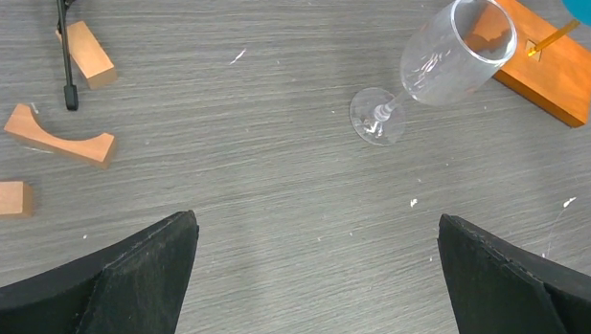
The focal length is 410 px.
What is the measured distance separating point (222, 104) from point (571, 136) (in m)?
0.467

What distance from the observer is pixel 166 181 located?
381 mm

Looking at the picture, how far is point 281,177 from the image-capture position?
0.411m

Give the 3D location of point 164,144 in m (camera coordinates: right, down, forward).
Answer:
(-0.120, -0.021, 0.389)

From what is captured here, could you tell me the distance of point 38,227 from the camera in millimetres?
345

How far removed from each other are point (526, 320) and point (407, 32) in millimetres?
475

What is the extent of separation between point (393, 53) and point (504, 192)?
216 mm

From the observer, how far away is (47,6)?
1.290 ft

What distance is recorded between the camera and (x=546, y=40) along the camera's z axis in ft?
1.670

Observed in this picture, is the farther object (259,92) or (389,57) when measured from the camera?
(389,57)

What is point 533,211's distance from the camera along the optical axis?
48.8 cm

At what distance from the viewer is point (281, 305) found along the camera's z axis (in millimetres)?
379

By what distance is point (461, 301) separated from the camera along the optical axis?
122mm

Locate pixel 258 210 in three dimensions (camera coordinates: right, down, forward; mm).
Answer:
(-35, 41, 397)

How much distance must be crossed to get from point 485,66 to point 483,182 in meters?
0.226

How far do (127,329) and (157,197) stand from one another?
28.8cm

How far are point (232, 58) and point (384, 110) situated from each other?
0.564 ft

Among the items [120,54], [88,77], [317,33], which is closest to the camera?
[88,77]

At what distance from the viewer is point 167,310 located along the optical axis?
0.124m

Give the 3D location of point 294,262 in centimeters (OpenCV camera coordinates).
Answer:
(-0.1, 9.1, 39.3)

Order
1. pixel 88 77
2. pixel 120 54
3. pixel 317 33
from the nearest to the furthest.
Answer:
pixel 88 77
pixel 120 54
pixel 317 33

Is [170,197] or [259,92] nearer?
[170,197]

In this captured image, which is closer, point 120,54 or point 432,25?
point 432,25
